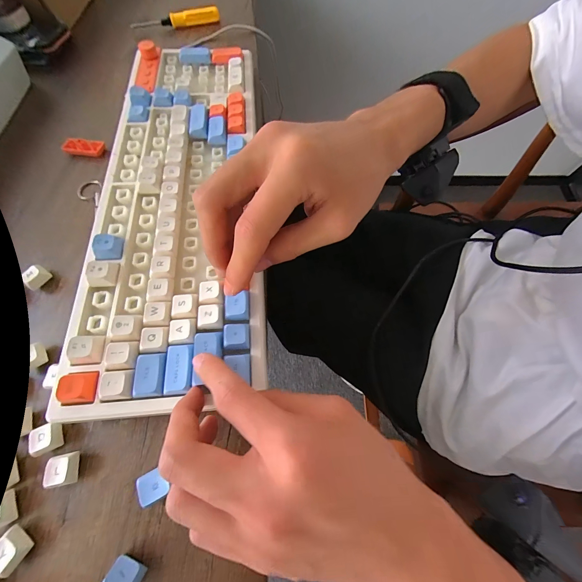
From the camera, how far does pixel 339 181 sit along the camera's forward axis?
0.473ft

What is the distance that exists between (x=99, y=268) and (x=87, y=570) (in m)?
0.19

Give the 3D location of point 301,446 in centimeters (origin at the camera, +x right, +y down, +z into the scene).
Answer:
(0.5, 6.6, 11.3)

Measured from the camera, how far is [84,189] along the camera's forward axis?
0.27m

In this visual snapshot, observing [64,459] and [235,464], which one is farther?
[64,459]

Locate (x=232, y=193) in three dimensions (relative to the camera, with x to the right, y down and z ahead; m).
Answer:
(-0.032, -0.053, 0.144)

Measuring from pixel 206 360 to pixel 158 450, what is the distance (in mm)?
81

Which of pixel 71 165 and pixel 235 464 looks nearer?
pixel 235 464

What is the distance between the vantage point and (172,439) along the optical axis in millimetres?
126

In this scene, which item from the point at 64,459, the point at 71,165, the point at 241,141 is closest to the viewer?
the point at 64,459

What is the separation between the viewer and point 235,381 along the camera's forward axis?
0.14 m

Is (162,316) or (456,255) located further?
(456,255)

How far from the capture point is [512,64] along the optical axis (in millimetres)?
240

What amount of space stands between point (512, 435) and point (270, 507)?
1.059 feet

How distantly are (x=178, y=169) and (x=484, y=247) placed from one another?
425 mm

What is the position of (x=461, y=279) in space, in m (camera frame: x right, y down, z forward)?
(0.249, -0.017, 0.388)

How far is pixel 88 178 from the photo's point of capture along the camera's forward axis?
0.28 meters

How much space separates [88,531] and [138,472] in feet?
0.14

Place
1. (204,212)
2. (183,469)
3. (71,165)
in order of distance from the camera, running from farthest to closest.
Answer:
(71,165), (204,212), (183,469)

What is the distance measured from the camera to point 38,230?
0.26 metres

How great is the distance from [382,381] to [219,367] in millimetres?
359

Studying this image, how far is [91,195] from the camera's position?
270 mm

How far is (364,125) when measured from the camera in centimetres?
16.9
